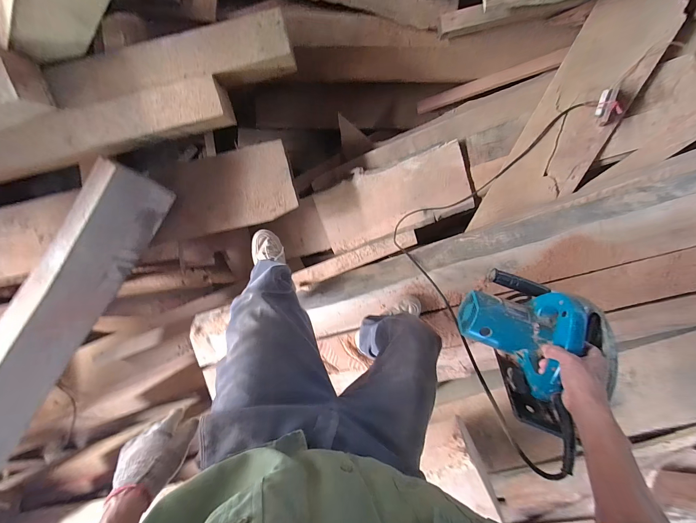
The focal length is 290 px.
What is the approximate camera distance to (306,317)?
676 millimetres

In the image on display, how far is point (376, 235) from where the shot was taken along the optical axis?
1.724 meters

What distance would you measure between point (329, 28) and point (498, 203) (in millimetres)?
1306

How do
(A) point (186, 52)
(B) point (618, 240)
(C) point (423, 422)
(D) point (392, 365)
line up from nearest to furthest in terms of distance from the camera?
(C) point (423, 422) < (D) point (392, 365) < (B) point (618, 240) < (A) point (186, 52)

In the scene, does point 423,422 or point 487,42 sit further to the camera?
point 487,42

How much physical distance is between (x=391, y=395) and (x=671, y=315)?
3.976 ft

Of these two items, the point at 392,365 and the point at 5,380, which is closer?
the point at 392,365

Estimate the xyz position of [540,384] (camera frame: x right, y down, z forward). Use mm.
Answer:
(347, 221, 532)

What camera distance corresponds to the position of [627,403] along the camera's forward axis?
4.016 feet

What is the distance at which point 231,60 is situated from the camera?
119.4 cm

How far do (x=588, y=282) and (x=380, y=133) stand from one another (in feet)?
4.406

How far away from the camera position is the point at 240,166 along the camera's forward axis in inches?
59.66

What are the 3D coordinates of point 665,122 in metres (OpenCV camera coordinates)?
(1.358, -0.595, 1.259)

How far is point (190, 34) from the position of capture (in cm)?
114.3

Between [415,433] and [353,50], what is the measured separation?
6.050ft

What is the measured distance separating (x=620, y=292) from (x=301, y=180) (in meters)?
1.582

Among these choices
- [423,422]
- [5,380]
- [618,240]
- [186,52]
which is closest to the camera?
[423,422]

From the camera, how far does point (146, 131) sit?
4.057ft

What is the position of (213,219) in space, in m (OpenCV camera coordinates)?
(-0.743, -0.229, 1.620)

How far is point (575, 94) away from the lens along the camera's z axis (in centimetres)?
133.8

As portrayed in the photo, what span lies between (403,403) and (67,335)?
65.60 inches

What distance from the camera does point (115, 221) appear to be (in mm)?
1351

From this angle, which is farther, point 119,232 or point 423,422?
point 119,232
